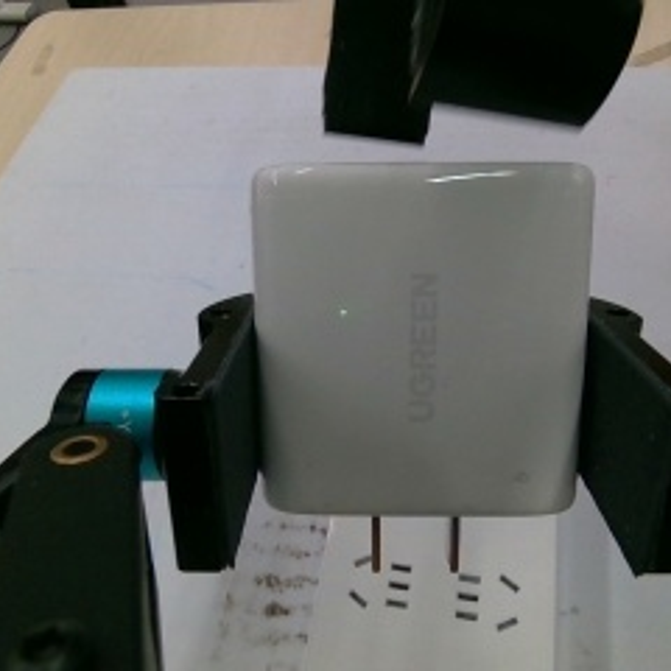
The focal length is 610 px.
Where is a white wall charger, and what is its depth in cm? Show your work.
Position in the image: (420, 258)
Edge pixels: (422, 166), (422, 513)
Size in the image = 513 − 166 = 347 px
Actual size ≈ 5.1 cm
Distance = focal length × actual size ÷ size in the image = 610 × 5.1 ÷ 347 = 9.0 cm
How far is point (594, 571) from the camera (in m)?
0.24
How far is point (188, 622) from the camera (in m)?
0.25
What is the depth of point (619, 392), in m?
0.08
